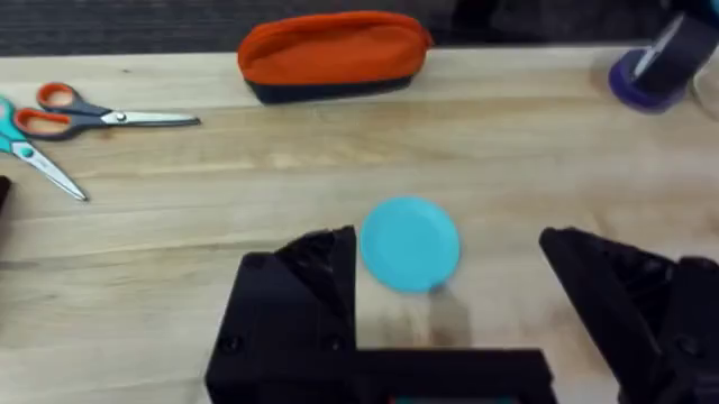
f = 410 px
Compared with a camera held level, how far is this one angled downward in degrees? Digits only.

67

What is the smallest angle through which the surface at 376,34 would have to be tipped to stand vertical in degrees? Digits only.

32

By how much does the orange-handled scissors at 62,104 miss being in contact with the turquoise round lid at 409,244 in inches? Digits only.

10

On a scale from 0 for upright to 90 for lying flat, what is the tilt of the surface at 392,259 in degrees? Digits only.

88

